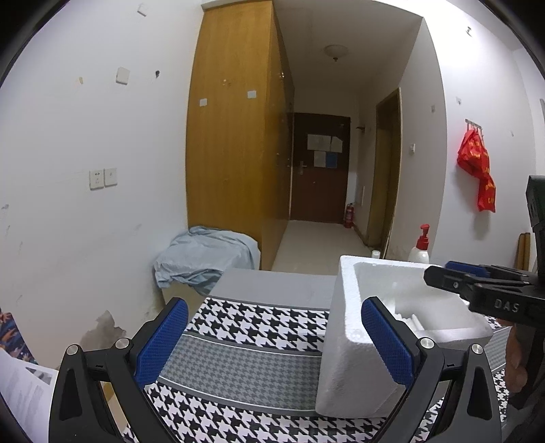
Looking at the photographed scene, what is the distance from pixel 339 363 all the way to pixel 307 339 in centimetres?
20.1

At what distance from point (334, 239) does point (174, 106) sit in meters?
2.688

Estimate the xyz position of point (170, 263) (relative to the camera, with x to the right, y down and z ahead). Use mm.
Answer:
(-595, 153, 1095)

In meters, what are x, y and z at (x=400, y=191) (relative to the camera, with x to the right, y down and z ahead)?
(1.264, -0.455, 1.790)

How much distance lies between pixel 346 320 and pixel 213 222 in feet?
4.747

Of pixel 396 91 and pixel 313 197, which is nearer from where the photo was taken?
pixel 396 91

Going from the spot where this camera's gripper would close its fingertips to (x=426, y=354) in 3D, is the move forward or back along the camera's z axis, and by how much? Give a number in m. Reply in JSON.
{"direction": "back", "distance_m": 0.075}

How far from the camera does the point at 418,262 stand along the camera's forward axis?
354 millimetres

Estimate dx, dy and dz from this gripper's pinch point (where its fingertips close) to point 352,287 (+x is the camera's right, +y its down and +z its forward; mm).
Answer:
(87, 20, 86)

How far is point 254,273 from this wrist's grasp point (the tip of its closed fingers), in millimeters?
444

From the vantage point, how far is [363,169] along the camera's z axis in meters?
3.056

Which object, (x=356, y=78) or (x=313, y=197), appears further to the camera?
(x=313, y=197)

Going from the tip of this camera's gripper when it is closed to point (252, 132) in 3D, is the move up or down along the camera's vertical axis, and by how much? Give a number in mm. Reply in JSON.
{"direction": "up", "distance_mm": 722}

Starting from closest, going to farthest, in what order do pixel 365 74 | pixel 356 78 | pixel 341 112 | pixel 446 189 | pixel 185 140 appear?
pixel 446 189 < pixel 185 140 < pixel 365 74 < pixel 356 78 < pixel 341 112

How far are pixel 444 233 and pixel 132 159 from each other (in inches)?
79.56

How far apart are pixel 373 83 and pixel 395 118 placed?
40.06 inches

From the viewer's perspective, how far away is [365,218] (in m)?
2.933

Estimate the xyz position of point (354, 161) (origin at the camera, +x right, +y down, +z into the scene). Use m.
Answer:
(1.469, -1.395, 3.469)

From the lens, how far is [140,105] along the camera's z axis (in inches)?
30.96

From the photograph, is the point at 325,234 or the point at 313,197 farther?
the point at 313,197

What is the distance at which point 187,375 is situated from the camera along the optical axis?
0.814 ft

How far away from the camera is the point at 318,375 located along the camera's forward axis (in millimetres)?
264

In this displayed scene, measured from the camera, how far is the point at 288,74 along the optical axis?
2191 millimetres

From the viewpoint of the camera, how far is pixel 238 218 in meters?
1.463

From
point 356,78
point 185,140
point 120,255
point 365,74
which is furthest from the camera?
point 356,78

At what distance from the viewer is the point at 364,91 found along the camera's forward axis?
8.636 ft

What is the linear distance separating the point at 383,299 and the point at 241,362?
0.796 feet
